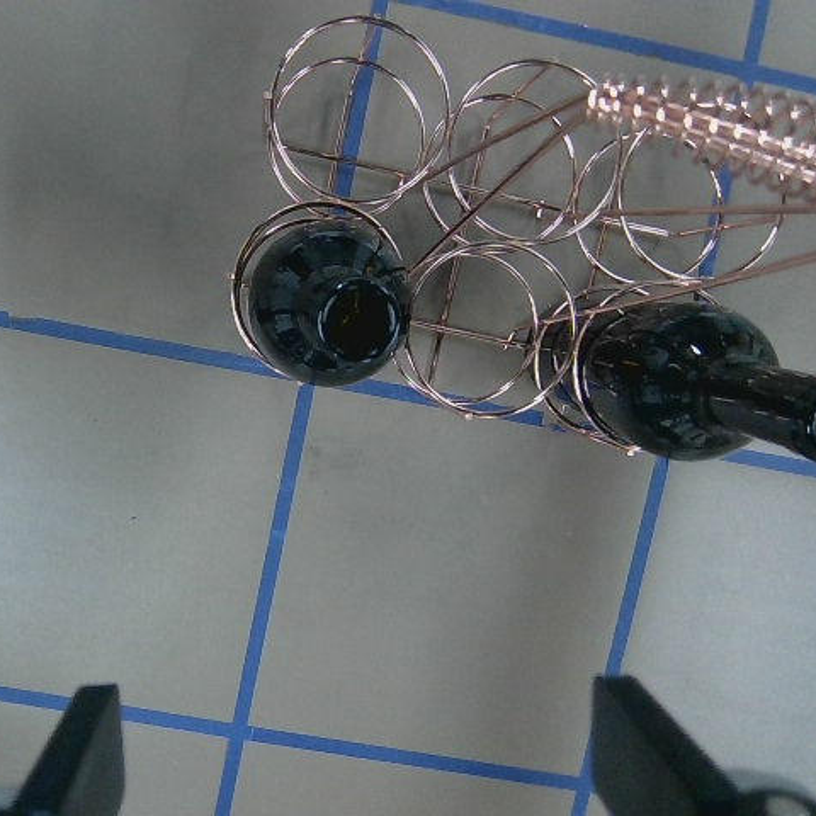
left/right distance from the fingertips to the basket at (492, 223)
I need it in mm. right by 111
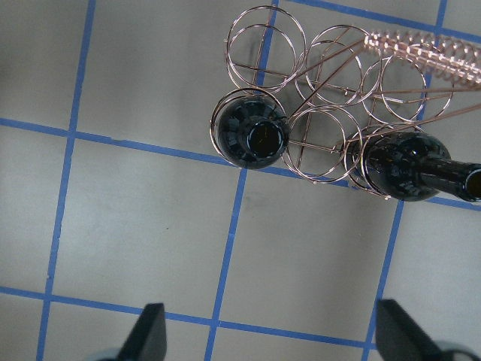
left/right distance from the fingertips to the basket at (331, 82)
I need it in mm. right by 112
